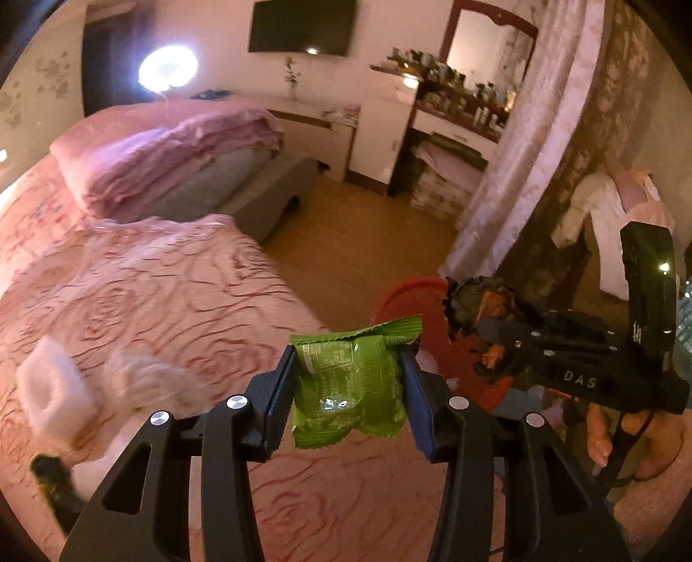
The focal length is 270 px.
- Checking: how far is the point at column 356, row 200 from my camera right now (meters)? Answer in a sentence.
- The camera depth at the point at column 356, row 200 is 1.536 m.
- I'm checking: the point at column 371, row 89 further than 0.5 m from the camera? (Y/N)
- Y
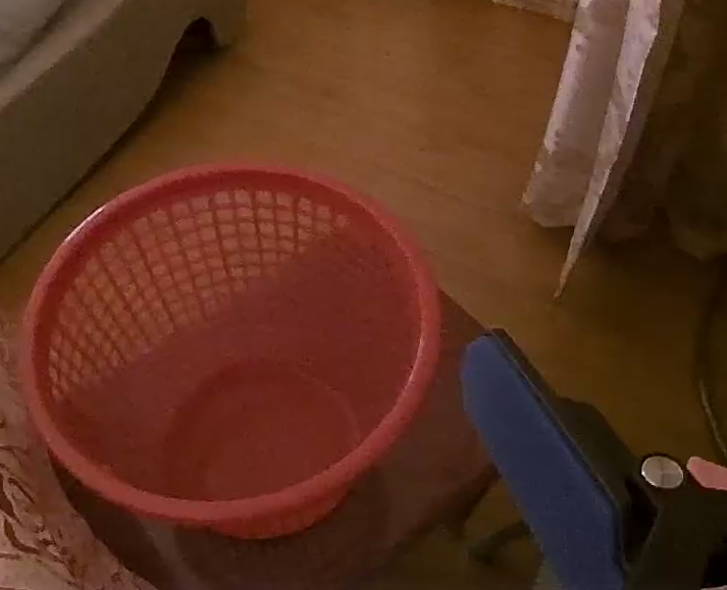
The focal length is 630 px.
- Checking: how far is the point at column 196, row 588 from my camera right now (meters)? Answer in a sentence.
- The camera depth at the point at column 196, row 588 is 0.391 m.
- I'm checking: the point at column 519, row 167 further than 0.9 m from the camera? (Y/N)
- Y
